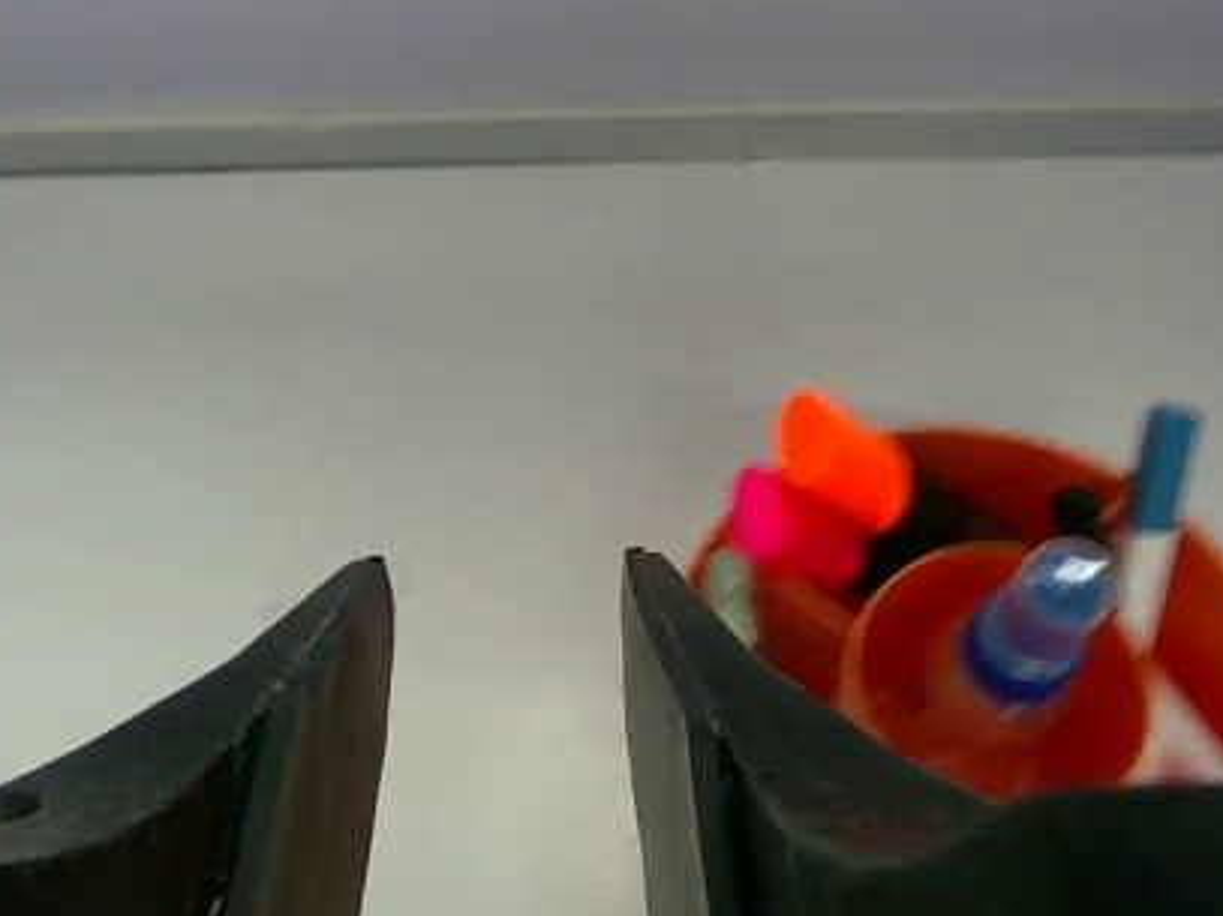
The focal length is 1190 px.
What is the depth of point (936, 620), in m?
0.265
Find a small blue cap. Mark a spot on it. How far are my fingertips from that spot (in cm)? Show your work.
Where the fingertips would meet: at (505, 583), depth ≈ 14.9 cm
Small blue cap: at (1173, 427), depth ≈ 27.6 cm
Forward = object depth - fingertip depth = 27.6 - 14.9 = 12.7 cm
Right of the fingertips ≈ 15.2 cm
Down from the fingertips ≈ -2.0 cm
Distance = √(forward² + right² + down²) = √(12.7² + 15.2² + (-2.0)²) = 19.9 cm
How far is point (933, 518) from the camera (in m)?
0.290
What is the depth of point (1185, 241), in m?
0.443
